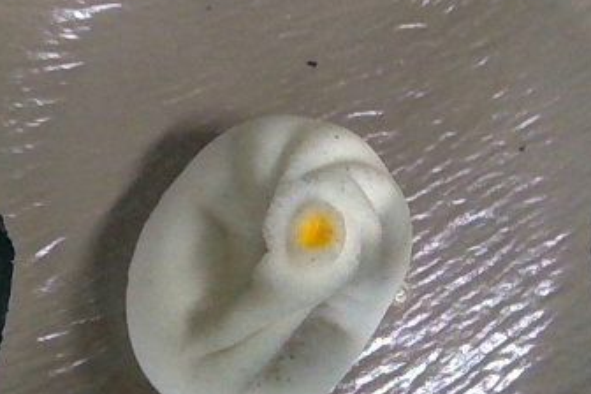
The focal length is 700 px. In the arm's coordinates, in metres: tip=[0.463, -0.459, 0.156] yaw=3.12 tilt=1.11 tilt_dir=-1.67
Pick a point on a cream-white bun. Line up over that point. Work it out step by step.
Cream-white bun: pixel (269, 269)
Where the gripper would land: (277, 266)
Offset right in the picture ≈ -0.001 m
Offset up in the picture ≈ 0.000 m
Picture right, in the arm's axes = (cos(yaw), sin(yaw)) = (cos(3.12), sin(3.12)) = (-1.000, 0.022)
Picture up, in the arm's axes = (-sin(yaw), cos(yaw)) = (-0.022, -1.000)
Move = offset right * picture right + offset up * picture up = -0.001 * (-1.000, 0.022) + 0.000 * (-0.022, -1.000) = (0.001, 0.000) m
Target = tip + move = (0.463, -0.459) + (0.001, 0.000) = (0.464, -0.459) m
Length of the move = sqrt(0.001^2 + 0.000^2) = 0.001 m
Lined up before moving (within 0.02 m)? 0.001 < 0.02, so yes
